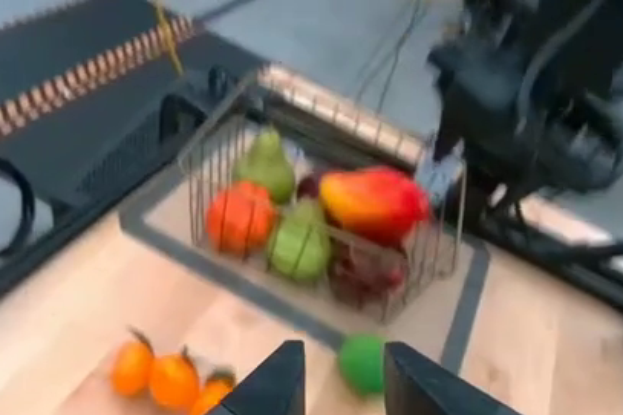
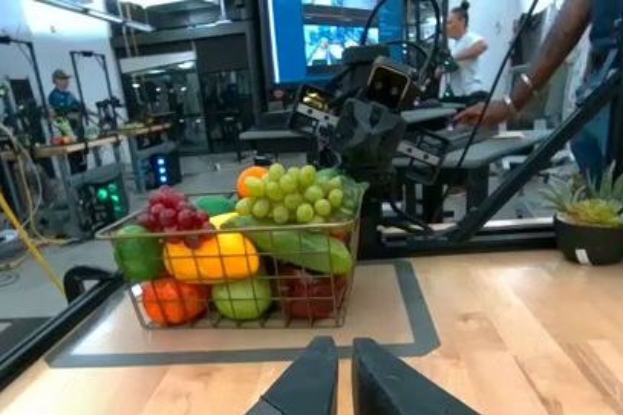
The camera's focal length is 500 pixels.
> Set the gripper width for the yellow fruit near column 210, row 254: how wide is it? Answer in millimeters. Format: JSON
{"estimate_mm": 49}
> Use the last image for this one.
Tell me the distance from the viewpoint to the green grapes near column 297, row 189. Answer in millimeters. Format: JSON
{"estimate_mm": 514}
